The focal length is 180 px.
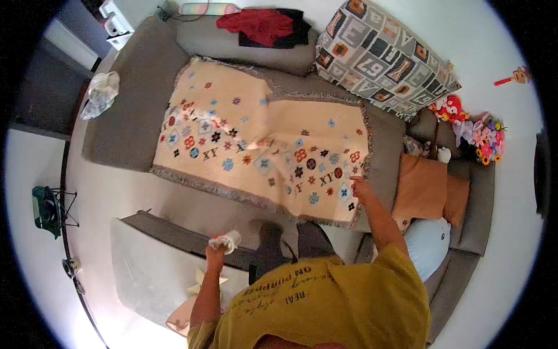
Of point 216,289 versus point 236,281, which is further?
point 236,281

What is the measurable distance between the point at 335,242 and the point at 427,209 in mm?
772

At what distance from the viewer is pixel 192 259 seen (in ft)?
2.40

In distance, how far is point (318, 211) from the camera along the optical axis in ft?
2.89

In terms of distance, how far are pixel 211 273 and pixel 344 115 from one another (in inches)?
36.70

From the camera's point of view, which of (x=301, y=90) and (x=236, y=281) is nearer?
(x=236, y=281)

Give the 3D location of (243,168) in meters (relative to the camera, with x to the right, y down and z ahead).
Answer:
(-0.157, -0.030, 0.831)

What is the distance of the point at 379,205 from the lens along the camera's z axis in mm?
463

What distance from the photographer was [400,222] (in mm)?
961

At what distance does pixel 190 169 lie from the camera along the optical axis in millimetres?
832

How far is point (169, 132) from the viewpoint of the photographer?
2.702 feet

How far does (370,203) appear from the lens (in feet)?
1.60

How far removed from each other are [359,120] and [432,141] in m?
0.70

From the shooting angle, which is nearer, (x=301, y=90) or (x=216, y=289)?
(x=216, y=289)

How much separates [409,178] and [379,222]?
769 mm

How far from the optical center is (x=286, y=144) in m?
0.78

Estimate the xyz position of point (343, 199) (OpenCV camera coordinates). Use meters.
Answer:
(0.350, 0.132, 0.890)

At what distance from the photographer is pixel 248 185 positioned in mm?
843

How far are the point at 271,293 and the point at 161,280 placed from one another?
2.733 feet

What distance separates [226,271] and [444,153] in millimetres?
1645

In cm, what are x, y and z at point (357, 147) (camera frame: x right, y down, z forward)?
(42.6, -14.1, 86.8)
